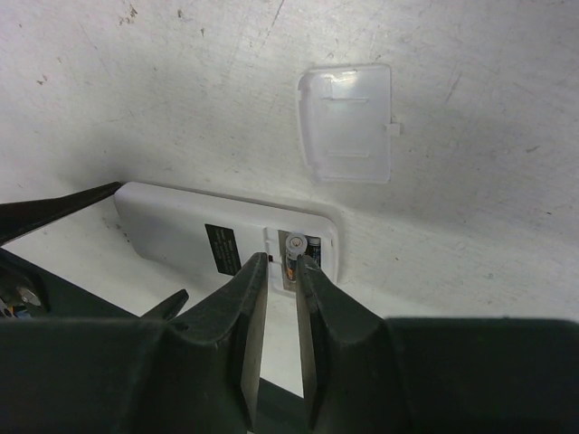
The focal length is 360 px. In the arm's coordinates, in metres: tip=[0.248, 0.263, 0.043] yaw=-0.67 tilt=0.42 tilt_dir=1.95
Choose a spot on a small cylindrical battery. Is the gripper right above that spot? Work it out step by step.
Small cylindrical battery: pixel (294, 245)
Where the gripper would land: (302, 221)
Offset right in the image ~ -0.003 m
Offset up in the image ~ -0.014 m
Image right, in the arm's axes = (cos(yaw), sin(yaw)) = (cos(-0.67), sin(-0.67)) = (0.784, -0.621)
Image up, in the arm's axes = (-sin(yaw), cos(yaw)) = (0.621, 0.784)
Move = offset right * image right + offset up * image up = -0.003 * (0.784, -0.621) + (-0.014) * (0.621, 0.784) = (-0.011, -0.009) m
Target = tip + move = (0.248, 0.263) + (-0.011, -0.009) = (0.237, 0.254) m
Length of the move = sqrt((-0.011)**2 + (-0.009)**2) = 0.014 m
Lined up (within 0.02 m)? 0.014 < 0.02, so yes
